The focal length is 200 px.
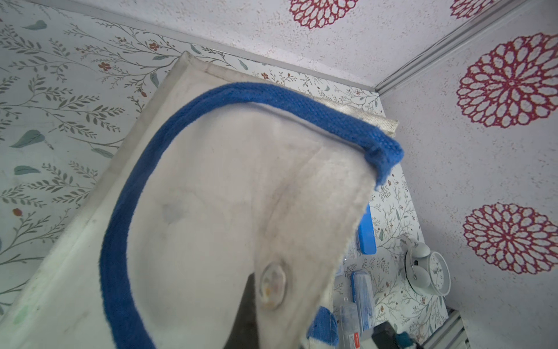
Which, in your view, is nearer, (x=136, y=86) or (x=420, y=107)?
(x=136, y=86)

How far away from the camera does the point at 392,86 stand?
0.73m

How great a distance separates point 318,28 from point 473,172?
1.950 feet

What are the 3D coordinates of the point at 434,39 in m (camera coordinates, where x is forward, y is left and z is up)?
(0.580, -0.505, 0.371)

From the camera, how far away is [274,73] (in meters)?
0.48

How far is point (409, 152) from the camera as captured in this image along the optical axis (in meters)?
0.71

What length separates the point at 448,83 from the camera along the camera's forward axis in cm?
60.9

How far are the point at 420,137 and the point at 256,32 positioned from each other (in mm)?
637

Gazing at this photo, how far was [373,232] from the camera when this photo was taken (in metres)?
0.48

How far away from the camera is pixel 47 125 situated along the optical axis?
0.26 m

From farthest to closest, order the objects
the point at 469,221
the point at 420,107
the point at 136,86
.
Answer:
the point at 420,107
the point at 469,221
the point at 136,86

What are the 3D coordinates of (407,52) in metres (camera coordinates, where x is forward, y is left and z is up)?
(0.614, -0.450, 0.357)

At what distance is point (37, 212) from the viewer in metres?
0.23

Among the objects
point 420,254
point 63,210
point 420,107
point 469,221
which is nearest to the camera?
point 63,210

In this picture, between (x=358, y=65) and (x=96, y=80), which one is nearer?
(x=96, y=80)

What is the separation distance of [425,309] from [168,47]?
0.85 m

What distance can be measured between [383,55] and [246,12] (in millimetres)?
452

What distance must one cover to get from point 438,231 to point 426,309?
0.820 feet

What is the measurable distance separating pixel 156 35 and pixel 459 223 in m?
0.93

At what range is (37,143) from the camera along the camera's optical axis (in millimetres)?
249

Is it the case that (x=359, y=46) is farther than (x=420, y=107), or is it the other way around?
(x=420, y=107)

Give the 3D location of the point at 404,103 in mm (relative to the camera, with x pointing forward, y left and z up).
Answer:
(716, -512, 239)

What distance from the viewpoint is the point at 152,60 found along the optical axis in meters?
0.35
